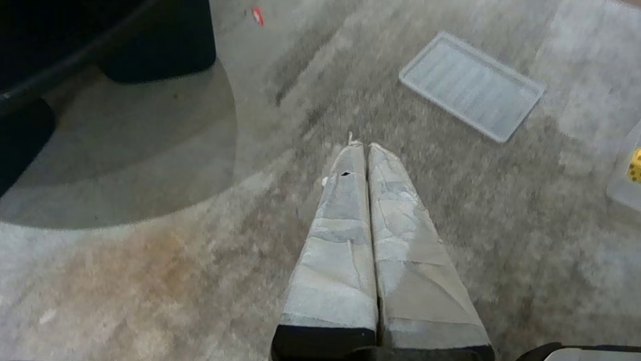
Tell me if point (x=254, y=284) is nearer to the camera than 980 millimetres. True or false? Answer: True
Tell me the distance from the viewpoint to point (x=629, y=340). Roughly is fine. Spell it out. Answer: Six hundred twenty-eight millimetres
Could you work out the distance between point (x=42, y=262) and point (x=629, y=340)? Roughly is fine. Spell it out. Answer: One thousand four millimetres
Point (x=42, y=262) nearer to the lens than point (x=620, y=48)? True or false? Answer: True
